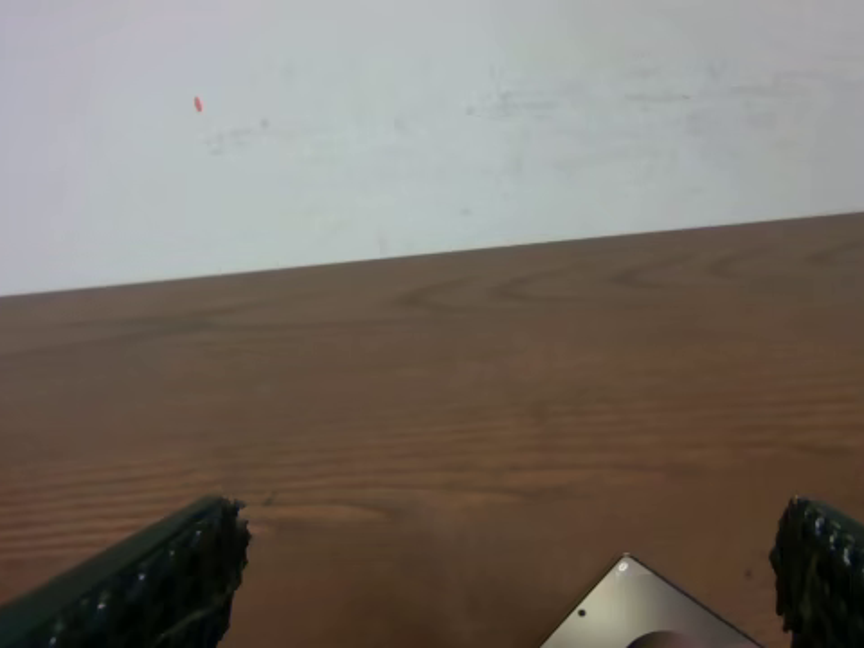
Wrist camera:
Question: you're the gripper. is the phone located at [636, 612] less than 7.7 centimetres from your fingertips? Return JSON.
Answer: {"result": false}

